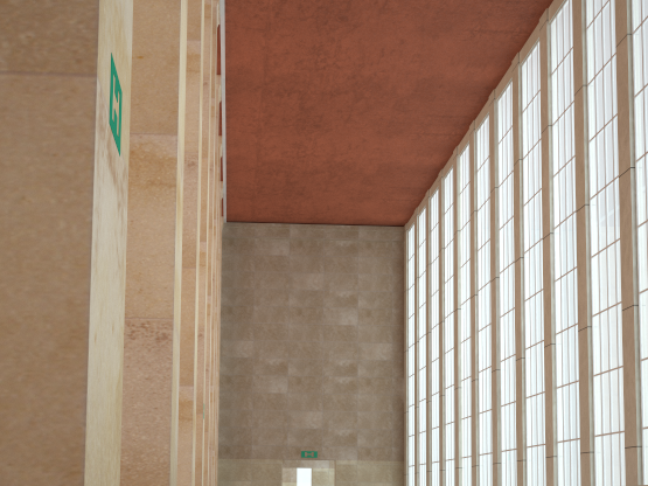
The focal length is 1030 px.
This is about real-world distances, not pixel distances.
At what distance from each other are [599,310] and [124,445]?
66.5ft

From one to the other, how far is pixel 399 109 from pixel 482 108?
3335 mm

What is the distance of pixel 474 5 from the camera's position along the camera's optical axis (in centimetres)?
3469

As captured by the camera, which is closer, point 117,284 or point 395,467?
point 117,284

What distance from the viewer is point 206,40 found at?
26.2m

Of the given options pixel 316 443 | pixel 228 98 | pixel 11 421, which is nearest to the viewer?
pixel 11 421

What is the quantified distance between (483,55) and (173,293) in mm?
28969

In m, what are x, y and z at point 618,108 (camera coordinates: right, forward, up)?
(7.64, 27.94, 3.44)

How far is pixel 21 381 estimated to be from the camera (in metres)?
4.46

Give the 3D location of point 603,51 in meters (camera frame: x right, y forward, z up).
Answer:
(7.65, 29.73, 5.16)

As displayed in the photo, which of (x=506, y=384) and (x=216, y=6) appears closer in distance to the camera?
(x=216, y=6)

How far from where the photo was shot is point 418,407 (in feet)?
179

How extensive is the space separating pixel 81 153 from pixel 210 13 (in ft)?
73.1

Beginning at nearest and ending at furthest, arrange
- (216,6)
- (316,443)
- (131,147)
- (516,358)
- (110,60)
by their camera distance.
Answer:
(110,60), (131,147), (216,6), (516,358), (316,443)

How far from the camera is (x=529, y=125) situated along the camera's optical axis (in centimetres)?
3669

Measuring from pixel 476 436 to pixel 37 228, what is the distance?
126ft

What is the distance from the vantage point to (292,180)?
5258 centimetres

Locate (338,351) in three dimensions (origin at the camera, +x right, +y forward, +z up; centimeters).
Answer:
(81, 5911, -618)

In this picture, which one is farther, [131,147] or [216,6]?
[216,6]

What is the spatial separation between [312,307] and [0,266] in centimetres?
5512

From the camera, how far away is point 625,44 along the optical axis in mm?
27744

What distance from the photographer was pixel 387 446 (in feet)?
190

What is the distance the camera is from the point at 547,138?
34.1 m
